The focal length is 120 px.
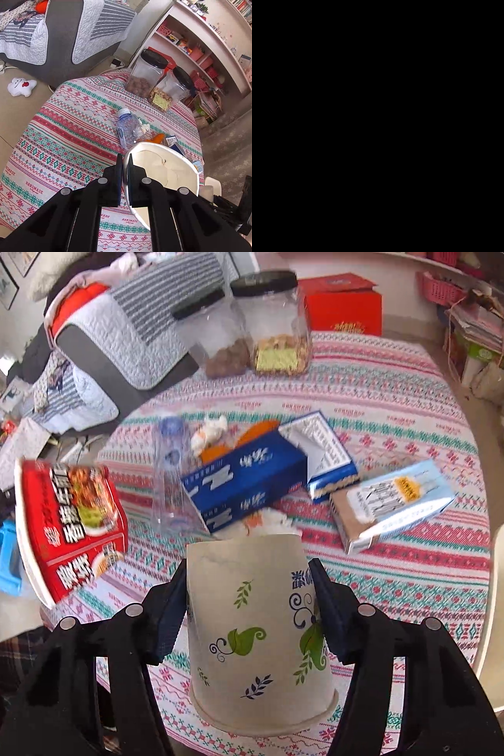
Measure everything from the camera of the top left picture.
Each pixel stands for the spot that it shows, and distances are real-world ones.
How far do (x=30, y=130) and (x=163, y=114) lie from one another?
17.07 inches

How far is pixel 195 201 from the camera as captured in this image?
0.05 metres

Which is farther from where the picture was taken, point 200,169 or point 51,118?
point 200,169

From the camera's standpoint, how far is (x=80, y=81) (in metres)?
0.34

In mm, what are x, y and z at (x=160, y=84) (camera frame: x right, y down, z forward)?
(120, -143, 385)

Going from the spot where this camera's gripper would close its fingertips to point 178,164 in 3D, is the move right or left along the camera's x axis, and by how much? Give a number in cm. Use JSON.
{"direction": "right", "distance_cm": 6.9}

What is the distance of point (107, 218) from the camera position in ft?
0.62

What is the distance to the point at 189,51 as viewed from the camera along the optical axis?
2.626 feet

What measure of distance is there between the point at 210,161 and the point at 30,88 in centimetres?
132.8

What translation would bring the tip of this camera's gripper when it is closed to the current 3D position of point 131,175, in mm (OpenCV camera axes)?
(6, 1, -43)

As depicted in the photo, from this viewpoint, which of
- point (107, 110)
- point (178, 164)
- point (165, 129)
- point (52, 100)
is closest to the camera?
point (178, 164)

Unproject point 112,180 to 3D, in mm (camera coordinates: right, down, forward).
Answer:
(-10, 39, 80)

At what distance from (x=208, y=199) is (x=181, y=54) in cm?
121.4

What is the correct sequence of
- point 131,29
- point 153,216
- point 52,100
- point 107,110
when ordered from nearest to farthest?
point 153,216
point 52,100
point 107,110
point 131,29

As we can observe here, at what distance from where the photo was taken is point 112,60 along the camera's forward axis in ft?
3.14

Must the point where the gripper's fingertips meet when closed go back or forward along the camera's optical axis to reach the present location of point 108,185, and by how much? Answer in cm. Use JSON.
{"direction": "back", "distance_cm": 5.5}

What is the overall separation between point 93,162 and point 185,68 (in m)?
1.27

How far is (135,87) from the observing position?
39.5 centimetres

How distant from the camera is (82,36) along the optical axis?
1.062 feet

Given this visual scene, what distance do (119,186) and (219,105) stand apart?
117.0cm

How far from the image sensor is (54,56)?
377mm

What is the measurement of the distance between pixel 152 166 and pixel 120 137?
0.17m

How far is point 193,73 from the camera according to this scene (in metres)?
1.02

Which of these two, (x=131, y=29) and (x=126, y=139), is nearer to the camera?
(x=126, y=139)

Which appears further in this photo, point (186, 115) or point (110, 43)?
point (110, 43)

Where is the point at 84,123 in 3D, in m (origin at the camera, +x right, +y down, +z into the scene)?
(-0.100, -0.006, 0.278)

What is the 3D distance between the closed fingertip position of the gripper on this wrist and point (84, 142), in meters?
0.15
